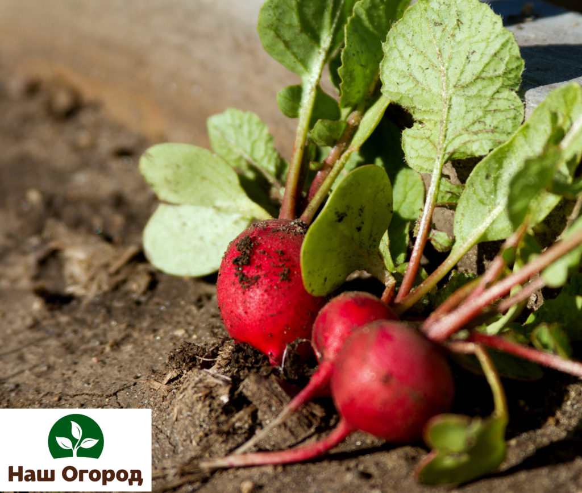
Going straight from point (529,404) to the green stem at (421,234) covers 1.9 inches.
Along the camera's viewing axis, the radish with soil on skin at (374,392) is 7.0 inches out.
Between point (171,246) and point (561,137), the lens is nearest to point (561,137).
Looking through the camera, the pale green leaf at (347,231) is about 8.0 inches away.
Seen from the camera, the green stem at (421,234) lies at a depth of 8.4 inches.
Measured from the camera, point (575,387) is 7.8 inches away.
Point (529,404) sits 7.7 inches from the camera.
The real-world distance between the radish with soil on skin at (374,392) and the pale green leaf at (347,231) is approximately 1.7 inches.
